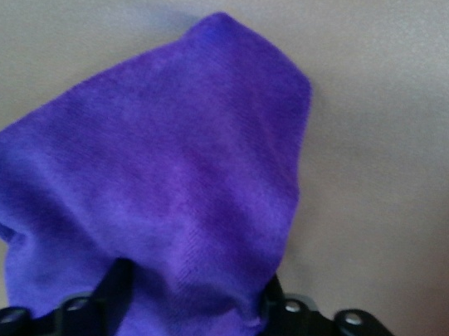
to get to the fabric seen at (159, 181), which way does the gripper go and how far on each axis
(1) 0.4 in to the left; 2.2 in down; 1.7 in back
(2) 0.4 in to the left; 2.2 in up; 1.7 in back
Answer: 2
